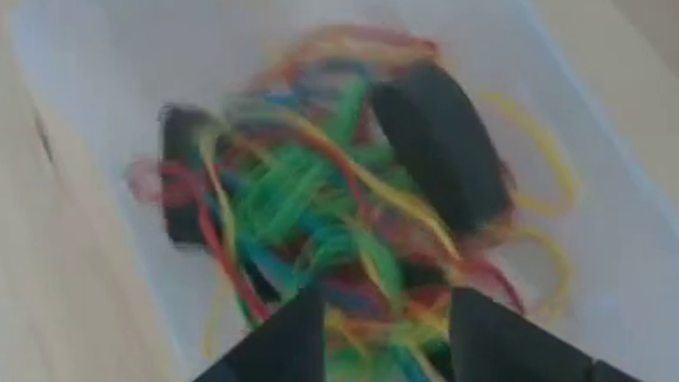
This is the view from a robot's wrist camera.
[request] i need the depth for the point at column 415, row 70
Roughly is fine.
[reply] It's roughly 19 cm from the lens.
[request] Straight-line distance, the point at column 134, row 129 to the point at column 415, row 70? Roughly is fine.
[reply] Best guess: 13 cm.
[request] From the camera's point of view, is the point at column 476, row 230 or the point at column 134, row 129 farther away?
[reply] The point at column 134, row 129 lies farther out.
